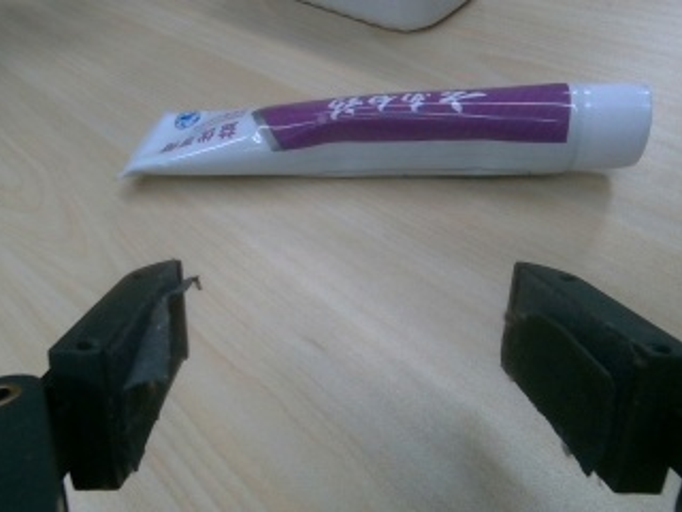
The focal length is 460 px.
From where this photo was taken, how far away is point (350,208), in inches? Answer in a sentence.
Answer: From the viewpoint of this photo, point (350,208) is 7 inches away.
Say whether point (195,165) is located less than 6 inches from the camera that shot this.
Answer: no
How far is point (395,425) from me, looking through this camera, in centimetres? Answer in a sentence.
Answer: Looking through the camera, point (395,425) is about 14 centimetres away.
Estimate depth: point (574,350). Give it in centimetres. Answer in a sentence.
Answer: In camera coordinates, point (574,350) has a depth of 8 centimetres.
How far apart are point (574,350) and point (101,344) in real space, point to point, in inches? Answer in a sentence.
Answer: The estimated distance from point (101,344) to point (574,350) is 3 inches.
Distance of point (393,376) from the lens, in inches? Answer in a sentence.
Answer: Seen from the camera, point (393,376) lies at a depth of 6 inches.
